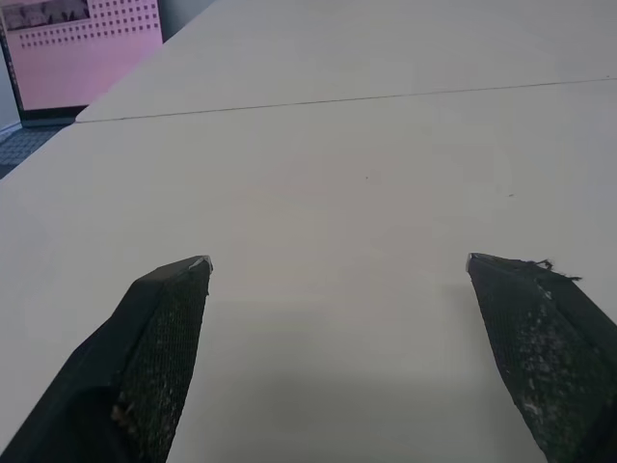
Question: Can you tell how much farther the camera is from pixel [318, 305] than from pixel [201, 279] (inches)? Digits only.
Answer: 1.0

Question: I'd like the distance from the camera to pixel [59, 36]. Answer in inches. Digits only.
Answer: 29.6

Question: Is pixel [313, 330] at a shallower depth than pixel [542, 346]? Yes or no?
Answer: no

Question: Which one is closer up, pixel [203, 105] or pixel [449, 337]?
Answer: pixel [449, 337]

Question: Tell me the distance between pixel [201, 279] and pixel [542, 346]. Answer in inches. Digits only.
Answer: 2.9

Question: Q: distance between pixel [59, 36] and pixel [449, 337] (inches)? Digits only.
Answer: 37.1

